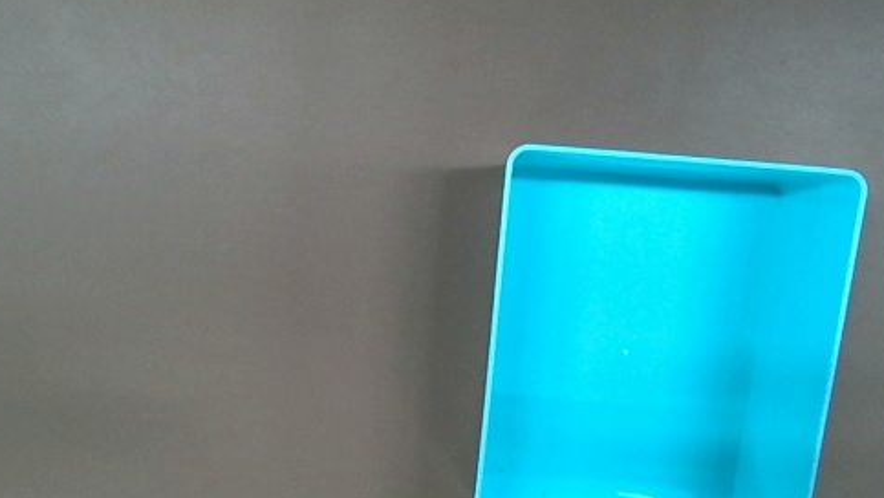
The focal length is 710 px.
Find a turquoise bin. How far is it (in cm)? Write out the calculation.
Location: (672, 288)
Opposite edges: (489, 359), (830, 392)
Apparent size = √((830 − 489)² + (392 − 359)²) = 343 px
Real size ≈ 24.1 cm
Depth = focal length × real size ÷ apparent size = 710 × 24.1 ÷ 343 = 49.9 cm
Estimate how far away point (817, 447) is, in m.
0.480
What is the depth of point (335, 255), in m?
0.559
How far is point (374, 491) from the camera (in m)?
0.588
